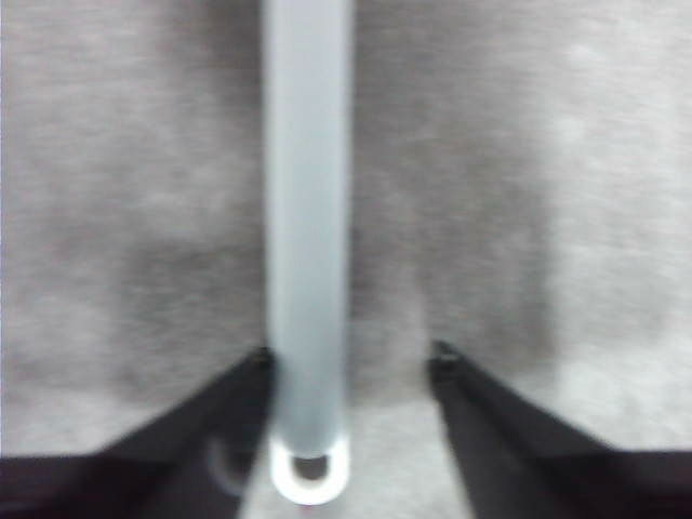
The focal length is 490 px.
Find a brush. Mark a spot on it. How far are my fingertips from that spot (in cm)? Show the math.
Where the fingertips would meet: pixel (353, 359), depth ≈ 13.3 cm
Brush: pixel (307, 216), depth ≈ 11.3 cm
Ahead = object depth - fingertip depth = 11.3 - 13.3 = -2.0 cm
Right of the fingertips ≈ -1.1 cm
Down from the fingertips ≈ -3.7 cm
Straight-line distance = sqrt(ahead^2 + right^2 + down^2) = sqrt((-2.0)^2 + (-1.1)^2 + (-3.7)^2) = 4.3 cm
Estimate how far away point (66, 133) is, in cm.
12.5
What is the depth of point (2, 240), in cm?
12.4
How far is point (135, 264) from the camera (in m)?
0.127
